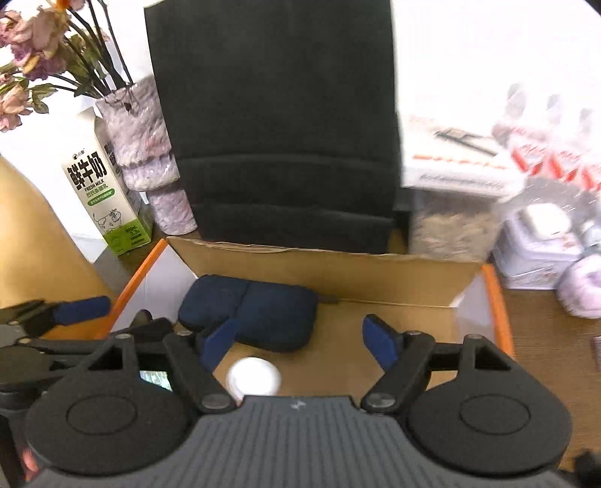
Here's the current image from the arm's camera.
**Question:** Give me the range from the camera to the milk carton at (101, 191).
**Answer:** 319 millimeters

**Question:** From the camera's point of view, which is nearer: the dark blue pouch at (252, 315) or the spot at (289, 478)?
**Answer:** the spot at (289, 478)

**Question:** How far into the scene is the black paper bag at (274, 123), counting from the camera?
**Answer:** 242 millimeters

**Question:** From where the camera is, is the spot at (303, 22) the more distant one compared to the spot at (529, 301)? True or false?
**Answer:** false

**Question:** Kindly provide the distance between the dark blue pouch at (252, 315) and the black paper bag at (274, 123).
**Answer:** 182 millimeters

